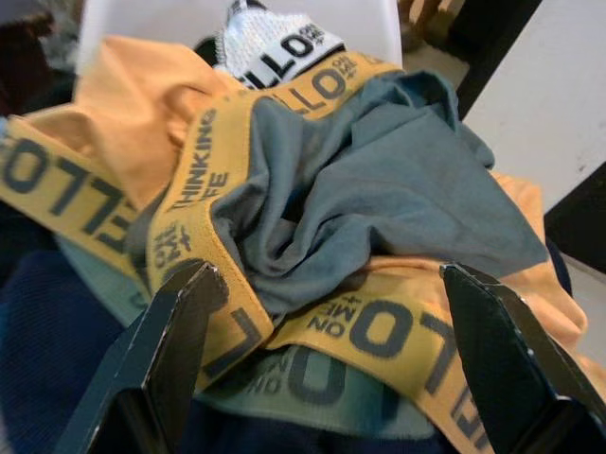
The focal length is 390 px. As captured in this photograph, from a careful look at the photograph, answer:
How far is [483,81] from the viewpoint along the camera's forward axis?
3.167 ft

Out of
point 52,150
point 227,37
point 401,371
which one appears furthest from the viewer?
point 227,37

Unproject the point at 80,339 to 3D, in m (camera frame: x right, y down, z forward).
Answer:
(-0.078, 0.040, 0.131)

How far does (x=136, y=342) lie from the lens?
72 mm

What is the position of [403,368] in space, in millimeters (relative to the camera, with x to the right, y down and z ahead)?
(28, 42, 111)

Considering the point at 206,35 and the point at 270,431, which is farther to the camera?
the point at 206,35

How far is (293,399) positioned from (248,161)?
0.085 m

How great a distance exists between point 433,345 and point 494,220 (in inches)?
2.76

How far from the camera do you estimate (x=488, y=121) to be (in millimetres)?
1008

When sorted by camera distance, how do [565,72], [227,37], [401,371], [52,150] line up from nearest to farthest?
[401,371] < [52,150] < [227,37] < [565,72]

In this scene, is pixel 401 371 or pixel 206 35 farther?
pixel 206 35

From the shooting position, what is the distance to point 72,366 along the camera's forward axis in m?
0.126

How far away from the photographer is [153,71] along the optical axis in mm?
167

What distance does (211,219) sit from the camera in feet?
0.395

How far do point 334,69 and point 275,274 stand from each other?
16.6cm

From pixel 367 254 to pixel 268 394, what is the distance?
55 millimetres

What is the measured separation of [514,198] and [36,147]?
236mm

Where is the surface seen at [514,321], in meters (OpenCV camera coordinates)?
(0.042, 0.020, 0.076)

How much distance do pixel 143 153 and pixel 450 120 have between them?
0.149 meters

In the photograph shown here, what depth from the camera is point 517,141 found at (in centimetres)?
100.0

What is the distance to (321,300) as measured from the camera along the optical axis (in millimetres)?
135

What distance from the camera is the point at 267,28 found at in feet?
0.840

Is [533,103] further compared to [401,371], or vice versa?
[533,103]
